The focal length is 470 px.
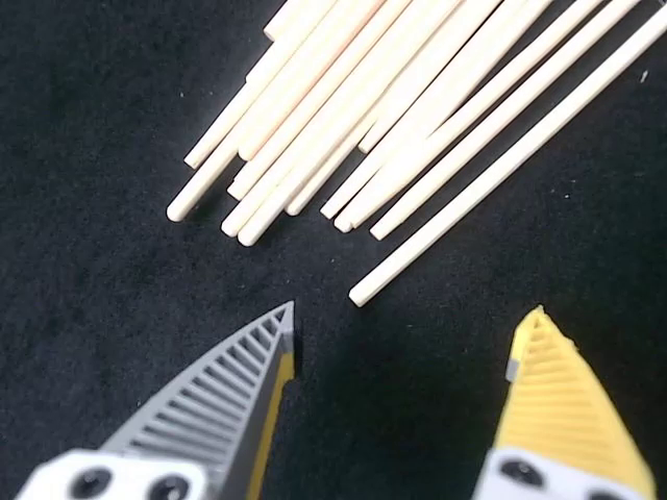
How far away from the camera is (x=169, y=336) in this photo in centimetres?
15.6

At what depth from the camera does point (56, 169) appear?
0.575 feet

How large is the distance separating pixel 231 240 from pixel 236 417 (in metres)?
0.076

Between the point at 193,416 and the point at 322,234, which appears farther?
the point at 322,234

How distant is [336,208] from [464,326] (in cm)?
5.2

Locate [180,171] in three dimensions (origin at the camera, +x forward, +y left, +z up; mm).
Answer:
(165, 49, 25)

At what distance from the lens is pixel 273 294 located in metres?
0.152

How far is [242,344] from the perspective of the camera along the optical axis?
115mm

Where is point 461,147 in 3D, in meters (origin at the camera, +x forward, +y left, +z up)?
(0.143, -0.042, 0.029)

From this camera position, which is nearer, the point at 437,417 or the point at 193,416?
the point at 193,416

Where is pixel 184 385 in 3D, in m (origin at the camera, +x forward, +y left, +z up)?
(0.099, 0.029, -0.030)

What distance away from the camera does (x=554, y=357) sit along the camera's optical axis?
11.4 centimetres

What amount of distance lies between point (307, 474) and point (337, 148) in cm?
10.0

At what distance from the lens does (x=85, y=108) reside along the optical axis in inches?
6.97

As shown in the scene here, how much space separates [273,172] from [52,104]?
95 millimetres

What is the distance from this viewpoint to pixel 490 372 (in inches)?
5.39

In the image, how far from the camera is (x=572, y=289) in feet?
0.448

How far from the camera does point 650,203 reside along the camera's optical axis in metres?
0.137

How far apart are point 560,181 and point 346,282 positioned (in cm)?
7.1

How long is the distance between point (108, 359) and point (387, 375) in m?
0.092

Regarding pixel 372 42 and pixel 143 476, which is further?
pixel 372 42
